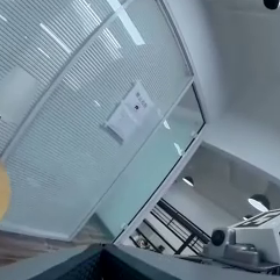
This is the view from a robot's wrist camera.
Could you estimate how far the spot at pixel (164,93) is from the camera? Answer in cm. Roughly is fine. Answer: 177 cm from the camera.
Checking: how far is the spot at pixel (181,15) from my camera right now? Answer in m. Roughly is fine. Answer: Roughly 1.56 m from the viewpoint.
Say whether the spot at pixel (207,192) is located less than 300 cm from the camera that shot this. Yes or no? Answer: No
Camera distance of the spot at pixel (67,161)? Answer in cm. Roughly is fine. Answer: Approximately 130 cm.
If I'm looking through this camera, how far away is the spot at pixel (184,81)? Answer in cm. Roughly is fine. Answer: It's roughly 193 cm from the lens.
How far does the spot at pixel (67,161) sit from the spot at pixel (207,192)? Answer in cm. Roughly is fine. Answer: It's about 507 cm.
